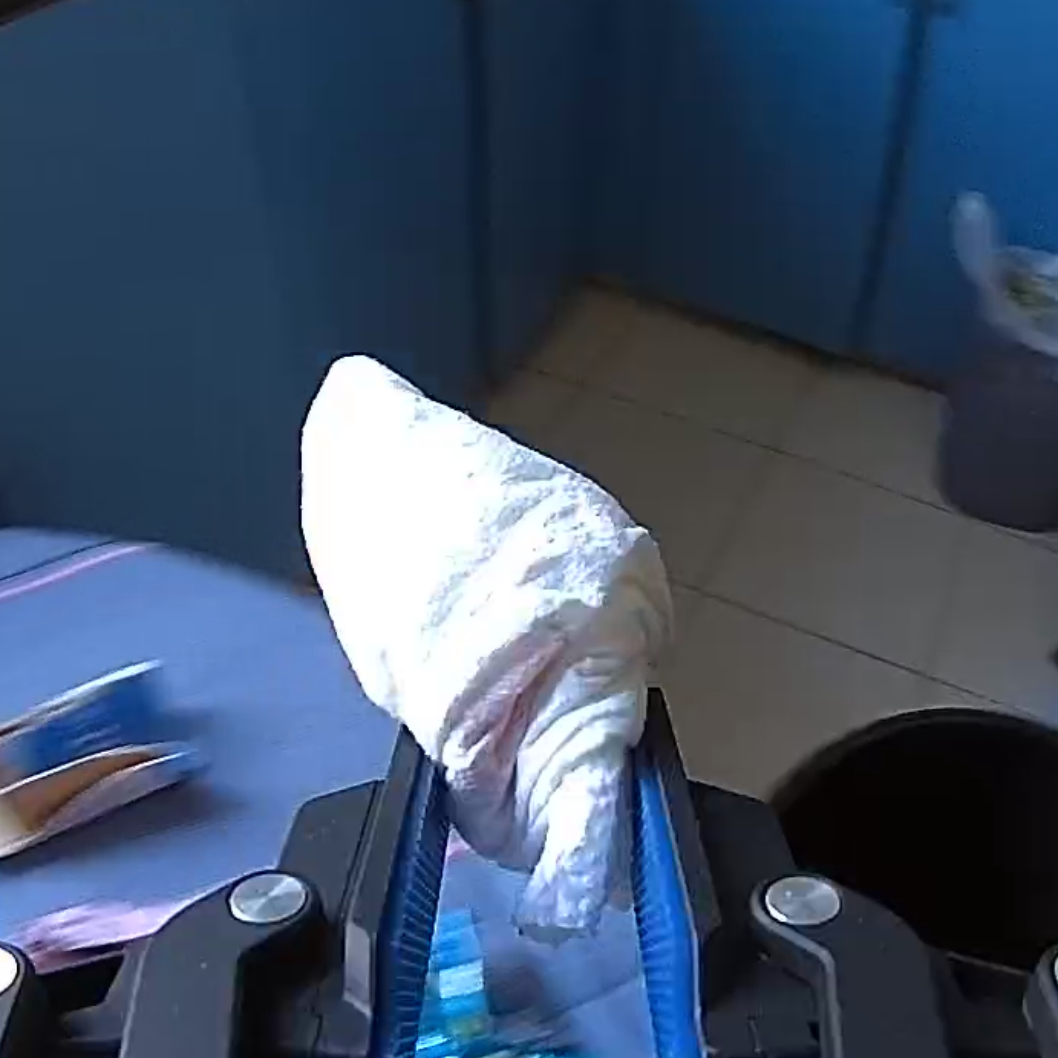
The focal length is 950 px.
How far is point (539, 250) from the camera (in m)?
1.347
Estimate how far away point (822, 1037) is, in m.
0.063
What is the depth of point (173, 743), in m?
0.283
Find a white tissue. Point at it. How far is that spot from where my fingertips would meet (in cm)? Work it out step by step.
Where the fingertips would meet: at (531, 749), depth ~ 13.1 cm
White tissue: at (499, 605), depth ~ 10.7 cm
Ahead = object depth - fingertip depth = 10.7 - 13.1 = -2.4 cm
Right of the fingertips ~ -0.4 cm
Down from the fingertips ~ -2.3 cm
Straight-line distance = sqrt(ahead**2 + right**2 + down**2) = sqrt((-2.4)**2 + (-0.4)**2 + (-2.3)**2) = 3.3 cm
